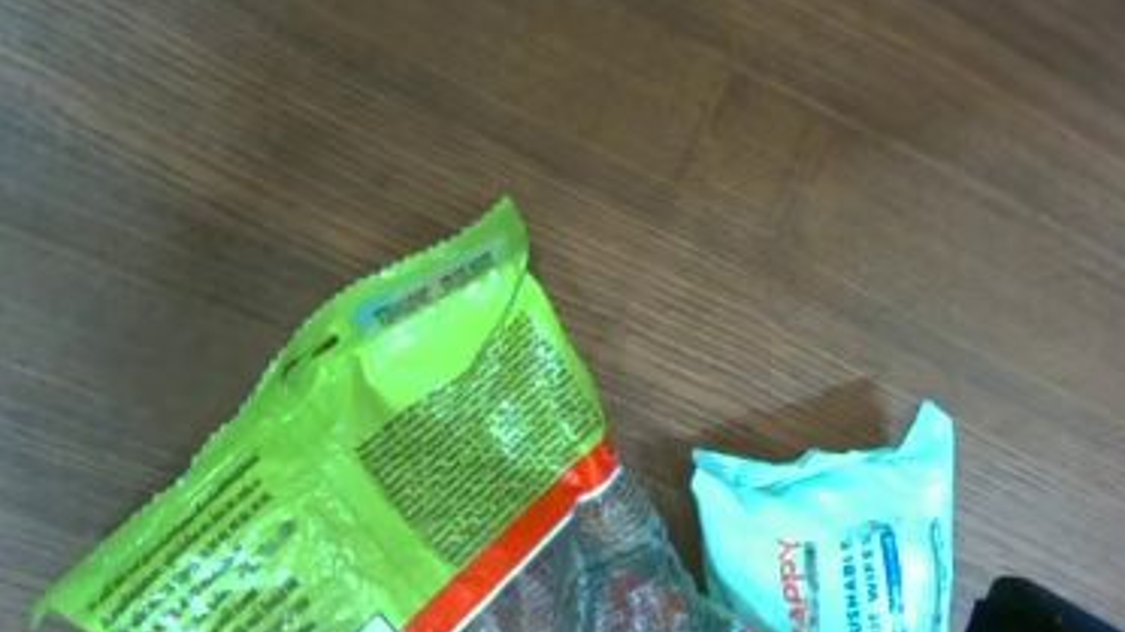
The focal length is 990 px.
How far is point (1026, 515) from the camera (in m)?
0.31
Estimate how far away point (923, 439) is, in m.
0.28
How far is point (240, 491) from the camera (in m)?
0.23
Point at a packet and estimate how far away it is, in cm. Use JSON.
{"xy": [827, 527], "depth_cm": 26.2}
